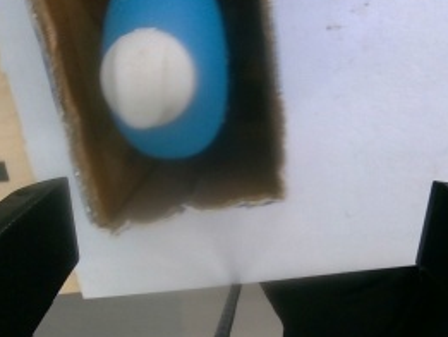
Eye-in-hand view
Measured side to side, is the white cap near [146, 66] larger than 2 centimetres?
Yes
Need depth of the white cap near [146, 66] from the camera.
12.1 centimetres
